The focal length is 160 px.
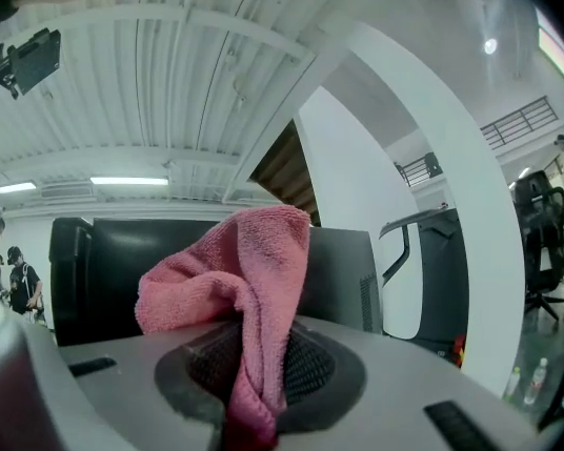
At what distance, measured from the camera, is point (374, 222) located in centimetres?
167.6

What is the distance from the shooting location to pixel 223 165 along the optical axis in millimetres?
2323

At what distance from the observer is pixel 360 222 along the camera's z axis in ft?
4.932

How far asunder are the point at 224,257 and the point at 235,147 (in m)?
2.594

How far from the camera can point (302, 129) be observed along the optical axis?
4.988 ft

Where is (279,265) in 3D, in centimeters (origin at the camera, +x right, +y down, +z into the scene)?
(-0.1, 2.2, 8.6)

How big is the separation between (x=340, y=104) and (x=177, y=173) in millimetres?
3282

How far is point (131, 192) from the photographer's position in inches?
96.68

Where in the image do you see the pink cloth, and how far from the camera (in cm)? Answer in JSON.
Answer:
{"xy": [241, 286], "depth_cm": 8.4}

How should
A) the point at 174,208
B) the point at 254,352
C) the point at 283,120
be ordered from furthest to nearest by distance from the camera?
the point at 174,208
the point at 283,120
the point at 254,352

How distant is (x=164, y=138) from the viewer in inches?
66.47

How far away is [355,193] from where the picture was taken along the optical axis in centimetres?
161.9

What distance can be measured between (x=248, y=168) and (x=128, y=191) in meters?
2.639

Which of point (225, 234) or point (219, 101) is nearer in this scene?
point (225, 234)

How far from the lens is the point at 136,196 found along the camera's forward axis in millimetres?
2569

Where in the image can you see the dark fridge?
(136, 275)

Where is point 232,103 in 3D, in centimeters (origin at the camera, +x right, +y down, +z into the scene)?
(-53.8, -143.7, 155.1)

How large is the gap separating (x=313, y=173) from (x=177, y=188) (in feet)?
9.305

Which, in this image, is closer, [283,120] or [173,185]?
[283,120]
